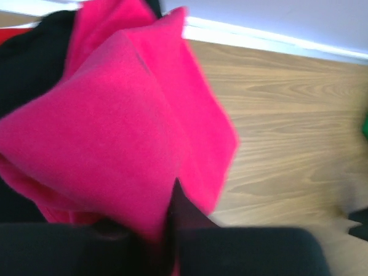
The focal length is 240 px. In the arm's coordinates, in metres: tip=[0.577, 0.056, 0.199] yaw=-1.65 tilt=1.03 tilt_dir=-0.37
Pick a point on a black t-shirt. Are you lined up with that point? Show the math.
Black t-shirt: pixel (11, 80)
Spot straight below the gripper: (110, 177)
Error right in the image: about -0.096 m
Error up in the image: about 0.079 m
Image right, in the arm's axes = (cos(yaw), sin(yaw)) = (cos(-1.65), sin(-1.65)) = (-0.079, -0.997)
Image up, in the arm's axes = (-sin(yaw), cos(yaw)) = (0.997, -0.079)
Move = error right * image right + error up * image up = -0.096 * (-0.079, -0.997) + 0.079 * (0.997, -0.079) = (0.086, 0.089) m
Target = tip + move = (0.577, 0.056) + (0.086, 0.089) = (0.663, 0.145) m
Distance to move = sqrt(0.086^2 + 0.089^2) = 0.124 m
Lined up (within 0.02 m)? 0.124 >= 0.02, so no
